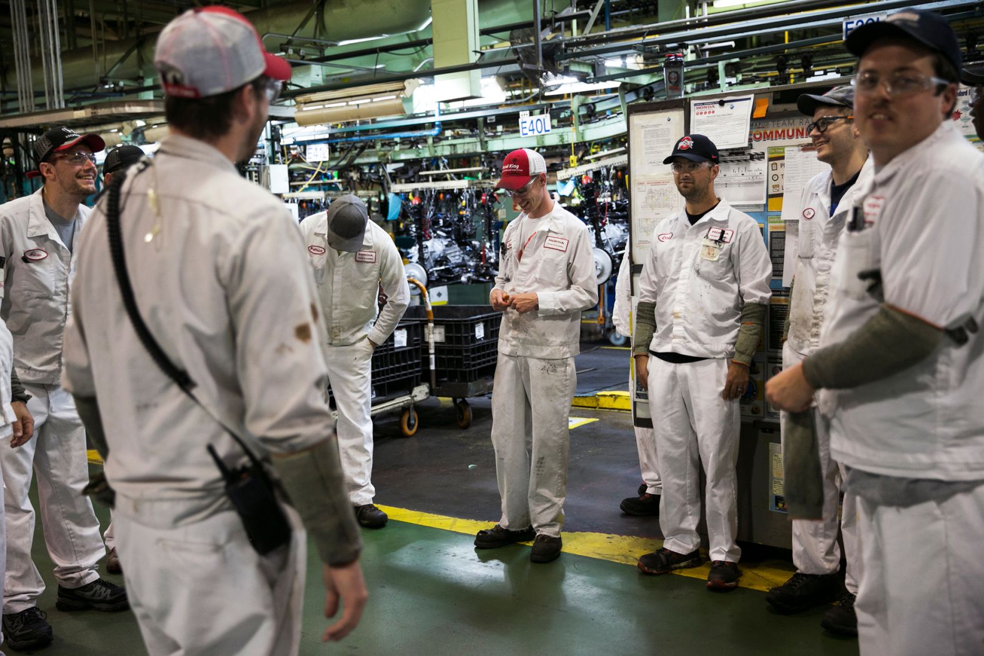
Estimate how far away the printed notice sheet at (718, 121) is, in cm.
414.8
